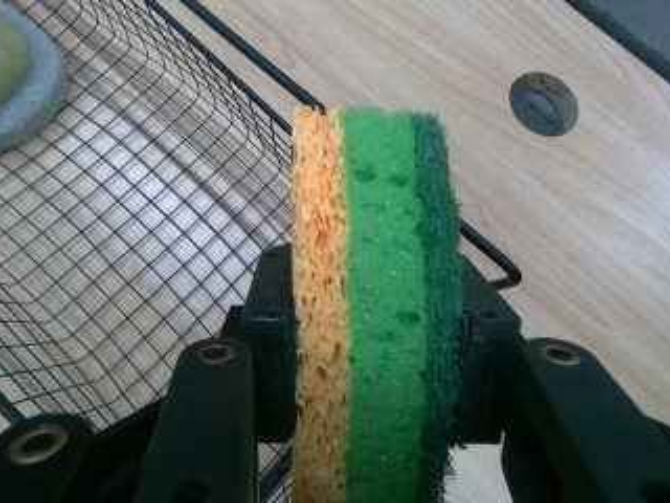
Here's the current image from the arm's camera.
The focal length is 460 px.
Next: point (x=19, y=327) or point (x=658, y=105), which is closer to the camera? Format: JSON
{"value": "point (x=19, y=327)"}
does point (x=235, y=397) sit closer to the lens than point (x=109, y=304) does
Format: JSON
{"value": true}
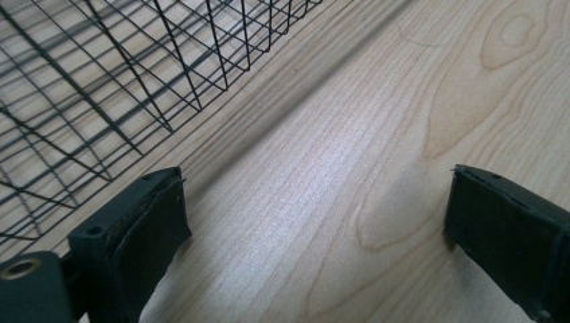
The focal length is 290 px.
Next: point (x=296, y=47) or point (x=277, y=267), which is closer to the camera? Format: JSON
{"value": "point (x=277, y=267)"}
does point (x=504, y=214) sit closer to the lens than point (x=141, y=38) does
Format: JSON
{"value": true}
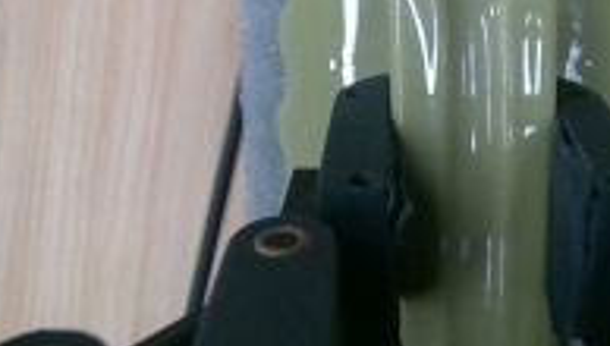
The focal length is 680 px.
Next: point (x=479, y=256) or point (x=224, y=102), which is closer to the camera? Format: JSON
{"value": "point (x=479, y=256)"}
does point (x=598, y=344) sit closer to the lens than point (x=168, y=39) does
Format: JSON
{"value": true}
